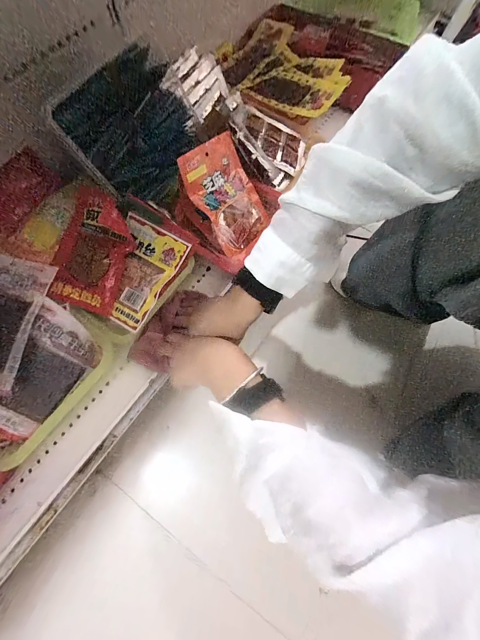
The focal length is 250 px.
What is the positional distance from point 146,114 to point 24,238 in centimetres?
25.0

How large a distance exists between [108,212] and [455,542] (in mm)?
495

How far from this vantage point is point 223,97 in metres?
0.47

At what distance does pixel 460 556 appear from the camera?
147 mm

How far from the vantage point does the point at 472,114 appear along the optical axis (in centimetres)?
16.9

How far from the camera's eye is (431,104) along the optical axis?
0.594 ft

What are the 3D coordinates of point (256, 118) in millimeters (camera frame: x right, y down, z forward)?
(29, -363, 455)

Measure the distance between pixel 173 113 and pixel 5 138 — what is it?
23.7 cm

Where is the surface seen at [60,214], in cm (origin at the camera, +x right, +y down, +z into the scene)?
(-26.8, -15.7, 37.7)

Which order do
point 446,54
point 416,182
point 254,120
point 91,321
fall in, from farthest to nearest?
1. point 254,120
2. point 91,321
3. point 416,182
4. point 446,54

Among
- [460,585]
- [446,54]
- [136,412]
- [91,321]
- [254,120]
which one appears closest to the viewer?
[460,585]

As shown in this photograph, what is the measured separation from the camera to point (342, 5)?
1.292ft

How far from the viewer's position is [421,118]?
186 millimetres

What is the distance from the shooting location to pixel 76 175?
369 millimetres

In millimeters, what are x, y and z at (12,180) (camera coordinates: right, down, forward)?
(-325, -199, 361)

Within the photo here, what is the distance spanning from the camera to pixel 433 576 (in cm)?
14.8

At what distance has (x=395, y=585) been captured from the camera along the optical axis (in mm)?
153

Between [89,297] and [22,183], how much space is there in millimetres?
189

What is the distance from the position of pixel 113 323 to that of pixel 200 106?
16.13 inches

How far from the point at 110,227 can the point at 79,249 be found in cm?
5.6

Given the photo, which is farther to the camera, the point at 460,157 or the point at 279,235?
the point at 279,235

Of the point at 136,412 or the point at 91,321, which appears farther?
the point at 136,412
